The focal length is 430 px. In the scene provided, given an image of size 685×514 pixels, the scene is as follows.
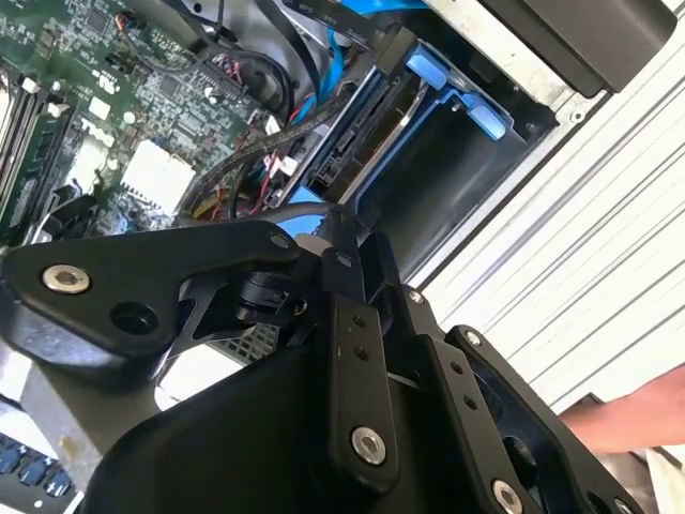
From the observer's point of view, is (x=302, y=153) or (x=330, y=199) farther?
(x=302, y=153)

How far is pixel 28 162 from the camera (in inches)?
12.28

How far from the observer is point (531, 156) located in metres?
0.164

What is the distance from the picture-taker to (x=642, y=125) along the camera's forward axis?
0.997 feet

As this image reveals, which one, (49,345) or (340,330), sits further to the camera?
(340,330)

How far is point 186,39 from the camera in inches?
11.61

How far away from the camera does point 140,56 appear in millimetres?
291

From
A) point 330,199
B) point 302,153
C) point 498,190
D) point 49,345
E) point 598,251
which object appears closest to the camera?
point 49,345

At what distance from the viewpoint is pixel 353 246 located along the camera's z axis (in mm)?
130

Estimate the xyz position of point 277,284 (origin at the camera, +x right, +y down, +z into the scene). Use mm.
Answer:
(-16, 7, 106)

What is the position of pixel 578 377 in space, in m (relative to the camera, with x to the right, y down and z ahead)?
(0.230, 0.118, 0.406)

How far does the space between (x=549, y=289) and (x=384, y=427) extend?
13.58 inches

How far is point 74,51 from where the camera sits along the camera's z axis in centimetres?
29.8

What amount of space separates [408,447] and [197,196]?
0.783 ft

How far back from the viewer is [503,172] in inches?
7.12

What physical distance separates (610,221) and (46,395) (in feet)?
1.247

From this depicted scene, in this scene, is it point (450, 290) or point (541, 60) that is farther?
point (450, 290)

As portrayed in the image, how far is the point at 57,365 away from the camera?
0.066 metres

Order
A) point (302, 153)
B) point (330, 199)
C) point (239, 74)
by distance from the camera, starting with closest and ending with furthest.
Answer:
point (330, 199) < point (302, 153) < point (239, 74)

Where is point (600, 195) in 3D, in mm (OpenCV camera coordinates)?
(204, -47, 329)

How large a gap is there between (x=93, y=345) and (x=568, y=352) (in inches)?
16.61

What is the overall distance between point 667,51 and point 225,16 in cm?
30.1

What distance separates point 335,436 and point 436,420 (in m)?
0.027
